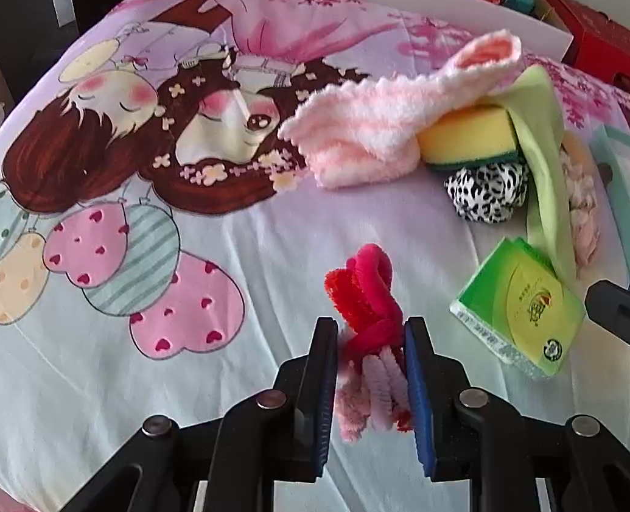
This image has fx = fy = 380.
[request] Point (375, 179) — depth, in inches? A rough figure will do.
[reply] Approximately 9 inches.
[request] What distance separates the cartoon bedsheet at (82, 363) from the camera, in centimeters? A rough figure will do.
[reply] Approximately 17 centimeters.
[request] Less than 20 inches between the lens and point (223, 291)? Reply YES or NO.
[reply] YES.
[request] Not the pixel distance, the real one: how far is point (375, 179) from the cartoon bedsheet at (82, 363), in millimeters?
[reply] Approximately 209 millimeters.
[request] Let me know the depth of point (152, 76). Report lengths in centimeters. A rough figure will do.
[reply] Approximately 27 centimeters.
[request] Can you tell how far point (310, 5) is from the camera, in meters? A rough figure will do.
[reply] Approximately 0.38 meters.
